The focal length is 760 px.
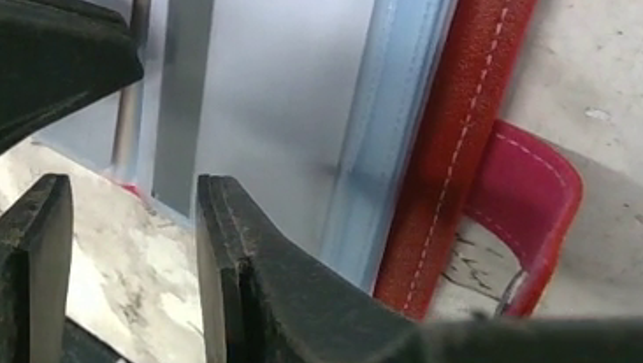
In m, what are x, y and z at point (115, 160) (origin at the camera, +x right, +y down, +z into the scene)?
(-0.055, -0.005, 0.199)

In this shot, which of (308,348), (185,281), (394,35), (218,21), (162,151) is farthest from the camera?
(185,281)

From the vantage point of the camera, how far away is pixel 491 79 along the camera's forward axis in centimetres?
14.4

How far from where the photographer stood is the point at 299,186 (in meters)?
0.17

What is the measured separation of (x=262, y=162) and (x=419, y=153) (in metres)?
0.04

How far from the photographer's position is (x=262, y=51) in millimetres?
161

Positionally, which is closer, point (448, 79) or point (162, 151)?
point (448, 79)

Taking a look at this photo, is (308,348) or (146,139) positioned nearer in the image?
(308,348)

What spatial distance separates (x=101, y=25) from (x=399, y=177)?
71 millimetres

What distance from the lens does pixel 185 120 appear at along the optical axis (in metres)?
0.18

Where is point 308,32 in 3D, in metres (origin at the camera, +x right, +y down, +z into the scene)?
(-0.003, -0.030, 0.153)

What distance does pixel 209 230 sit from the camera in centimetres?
12.3

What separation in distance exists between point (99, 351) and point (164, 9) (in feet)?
0.45

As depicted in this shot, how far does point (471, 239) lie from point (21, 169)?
15.3cm

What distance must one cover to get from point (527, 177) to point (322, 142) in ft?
0.13

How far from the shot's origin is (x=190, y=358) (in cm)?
22.9

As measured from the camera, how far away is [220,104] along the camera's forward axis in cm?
17.3

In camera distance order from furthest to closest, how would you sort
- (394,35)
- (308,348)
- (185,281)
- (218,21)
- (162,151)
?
1. (185,281)
2. (162,151)
3. (218,21)
4. (394,35)
5. (308,348)

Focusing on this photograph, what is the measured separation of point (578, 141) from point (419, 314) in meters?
0.05

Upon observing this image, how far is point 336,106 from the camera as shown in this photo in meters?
0.16

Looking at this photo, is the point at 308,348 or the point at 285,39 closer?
the point at 308,348

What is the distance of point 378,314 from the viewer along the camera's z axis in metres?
0.09

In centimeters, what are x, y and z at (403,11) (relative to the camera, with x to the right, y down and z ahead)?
(1.4, -3.1, 14.0)
